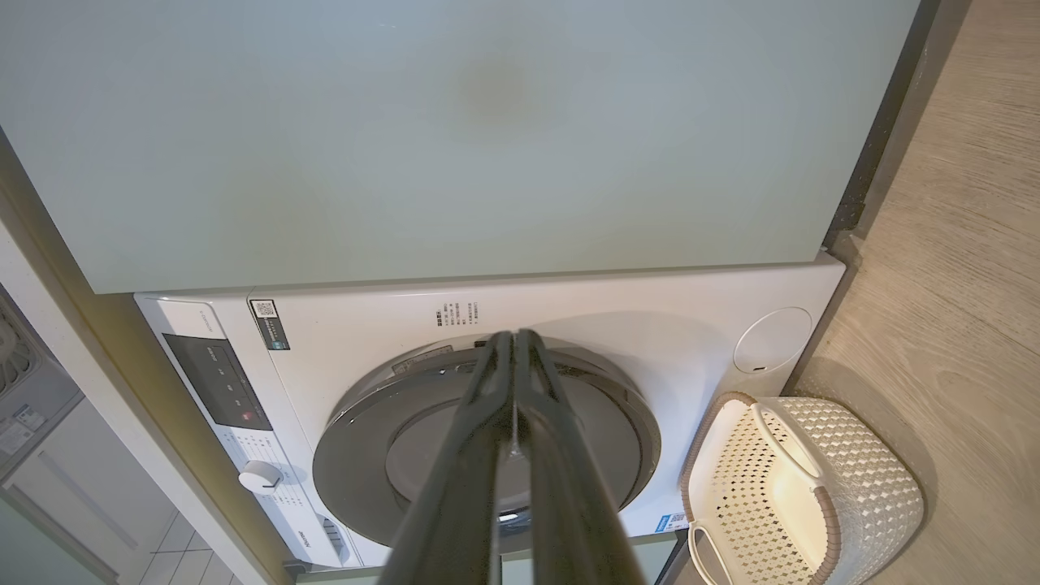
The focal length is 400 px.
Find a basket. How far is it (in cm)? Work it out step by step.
Position in the image: (803, 502)
Endpoints: (681, 488), (918, 488)
Apparent size = 918 - 681 = 237 px
Actual size ≈ 30.2 cm
Distance from the camera = focal length · actual size / apparent size = 400 · 30.2 / 237 = 51.0 cm
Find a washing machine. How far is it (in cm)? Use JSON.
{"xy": [327, 368], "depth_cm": 42.9}
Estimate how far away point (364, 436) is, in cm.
46.5
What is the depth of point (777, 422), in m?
0.44
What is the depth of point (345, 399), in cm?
45.4
